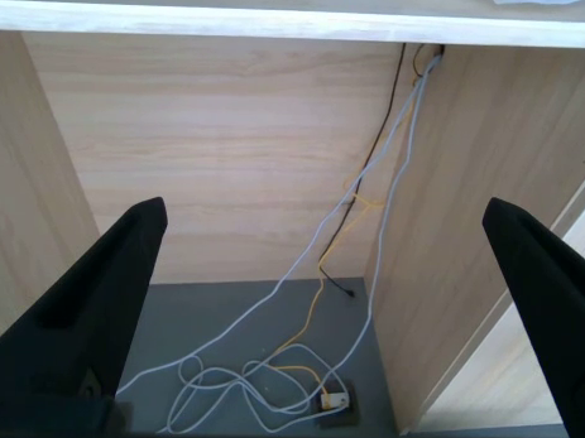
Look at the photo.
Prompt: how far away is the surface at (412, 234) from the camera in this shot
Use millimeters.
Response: Estimated at 917 mm.

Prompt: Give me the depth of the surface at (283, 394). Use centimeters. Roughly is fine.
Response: About 107 cm from the camera.

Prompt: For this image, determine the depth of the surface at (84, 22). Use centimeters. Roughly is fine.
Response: 26 cm, roughly.

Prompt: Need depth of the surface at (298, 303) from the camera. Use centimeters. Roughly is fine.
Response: Depth: 123 cm.

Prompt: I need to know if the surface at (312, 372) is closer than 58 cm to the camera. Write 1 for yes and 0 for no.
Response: 0

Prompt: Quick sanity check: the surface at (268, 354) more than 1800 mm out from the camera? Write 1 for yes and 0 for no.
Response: 0

